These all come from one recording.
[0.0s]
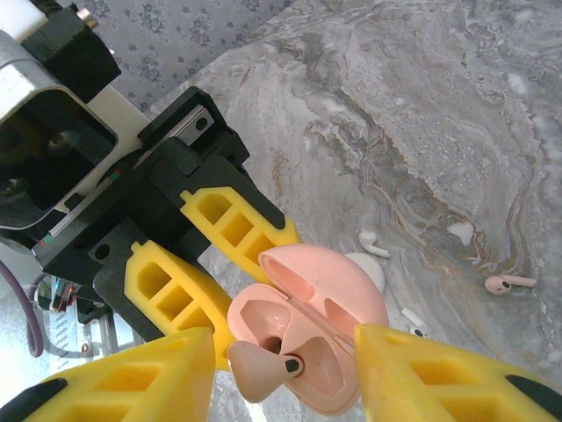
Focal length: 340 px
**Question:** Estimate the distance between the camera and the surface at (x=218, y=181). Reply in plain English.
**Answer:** Estimated at 0.128 metres.

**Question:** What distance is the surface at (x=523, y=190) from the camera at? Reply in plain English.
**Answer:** The depth is 0.285 metres.

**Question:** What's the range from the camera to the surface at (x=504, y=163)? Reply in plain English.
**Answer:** Roughly 0.305 metres from the viewpoint.

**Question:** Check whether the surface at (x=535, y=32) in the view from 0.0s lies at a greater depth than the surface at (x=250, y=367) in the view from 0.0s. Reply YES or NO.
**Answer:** YES.

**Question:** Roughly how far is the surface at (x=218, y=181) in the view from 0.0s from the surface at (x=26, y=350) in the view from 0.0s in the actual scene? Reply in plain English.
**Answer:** Looks like 0.444 metres.

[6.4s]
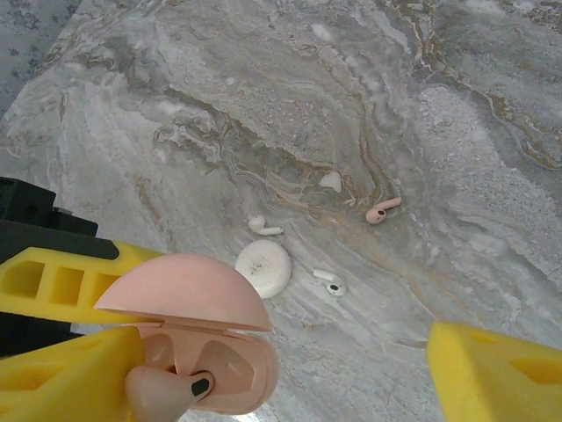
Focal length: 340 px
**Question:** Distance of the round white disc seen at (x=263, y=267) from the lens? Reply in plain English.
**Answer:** Its depth is about 0.286 metres.

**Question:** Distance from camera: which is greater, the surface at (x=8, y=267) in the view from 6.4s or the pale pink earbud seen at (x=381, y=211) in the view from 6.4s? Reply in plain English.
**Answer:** That would be the pale pink earbud seen at (x=381, y=211) in the view from 6.4s.

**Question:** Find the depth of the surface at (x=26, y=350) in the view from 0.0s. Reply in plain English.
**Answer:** Somewhere near 0.414 metres.

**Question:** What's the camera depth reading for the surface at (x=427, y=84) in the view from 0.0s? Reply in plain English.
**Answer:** 0.390 metres, roughly.

